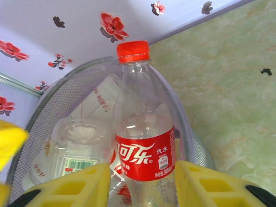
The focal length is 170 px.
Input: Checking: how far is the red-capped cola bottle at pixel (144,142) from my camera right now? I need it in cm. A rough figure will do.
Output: 15
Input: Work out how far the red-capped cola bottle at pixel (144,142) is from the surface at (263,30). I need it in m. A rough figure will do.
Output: 0.45
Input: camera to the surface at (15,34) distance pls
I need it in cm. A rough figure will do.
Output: 58
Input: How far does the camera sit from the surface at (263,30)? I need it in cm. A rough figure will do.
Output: 41
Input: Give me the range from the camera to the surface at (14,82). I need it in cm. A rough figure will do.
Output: 82
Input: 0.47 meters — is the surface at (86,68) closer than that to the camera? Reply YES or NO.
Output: YES
